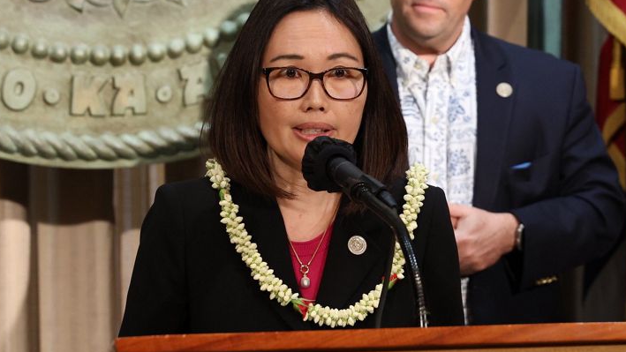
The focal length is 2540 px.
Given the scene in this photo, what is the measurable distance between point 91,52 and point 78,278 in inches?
27.7

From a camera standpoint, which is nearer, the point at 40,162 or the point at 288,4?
the point at 288,4

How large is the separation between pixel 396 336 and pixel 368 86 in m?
1.65

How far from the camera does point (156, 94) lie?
671cm

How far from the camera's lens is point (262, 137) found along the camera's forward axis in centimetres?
454

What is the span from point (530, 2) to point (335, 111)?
3.09 metres

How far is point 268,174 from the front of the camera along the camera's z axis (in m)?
4.44

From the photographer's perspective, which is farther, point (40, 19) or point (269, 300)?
point (40, 19)

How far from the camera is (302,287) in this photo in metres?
4.23

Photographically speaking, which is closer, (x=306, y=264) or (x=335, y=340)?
(x=335, y=340)

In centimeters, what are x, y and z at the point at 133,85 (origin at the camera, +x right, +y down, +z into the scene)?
(-47, -24, 669)

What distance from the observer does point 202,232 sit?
14.2ft

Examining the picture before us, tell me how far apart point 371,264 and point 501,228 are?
1.76 m

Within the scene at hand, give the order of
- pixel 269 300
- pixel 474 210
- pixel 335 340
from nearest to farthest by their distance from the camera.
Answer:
pixel 335 340 < pixel 269 300 < pixel 474 210

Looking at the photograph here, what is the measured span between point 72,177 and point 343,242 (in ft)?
9.41

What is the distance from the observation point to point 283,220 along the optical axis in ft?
14.3

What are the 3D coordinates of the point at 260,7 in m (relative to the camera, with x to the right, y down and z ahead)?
(-0.09, -0.30, 4.56)

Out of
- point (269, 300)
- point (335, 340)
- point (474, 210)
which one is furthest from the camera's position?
point (474, 210)

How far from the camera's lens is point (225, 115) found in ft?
14.9

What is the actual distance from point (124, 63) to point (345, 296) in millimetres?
2649

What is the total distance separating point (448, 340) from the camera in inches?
119

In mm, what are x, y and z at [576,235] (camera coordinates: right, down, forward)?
(633, 145, 6103)

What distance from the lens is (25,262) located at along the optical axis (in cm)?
695
